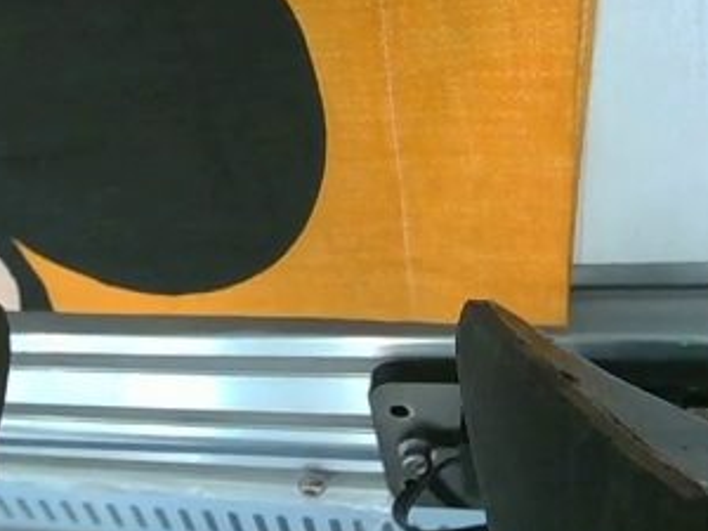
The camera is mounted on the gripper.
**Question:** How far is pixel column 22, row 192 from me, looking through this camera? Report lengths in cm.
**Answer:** 27.8 cm.

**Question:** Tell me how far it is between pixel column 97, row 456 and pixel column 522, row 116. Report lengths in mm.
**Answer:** 231 mm.

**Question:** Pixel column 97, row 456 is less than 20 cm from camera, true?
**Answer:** Nope.

